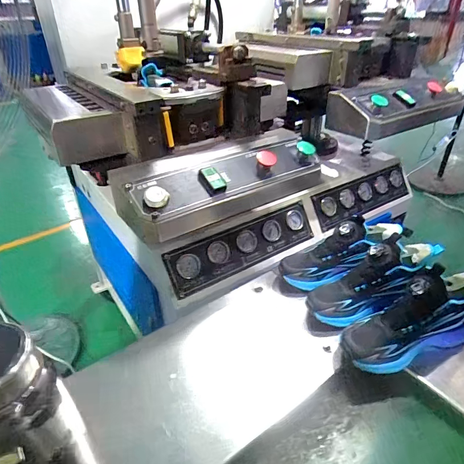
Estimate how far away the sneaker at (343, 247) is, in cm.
64.7
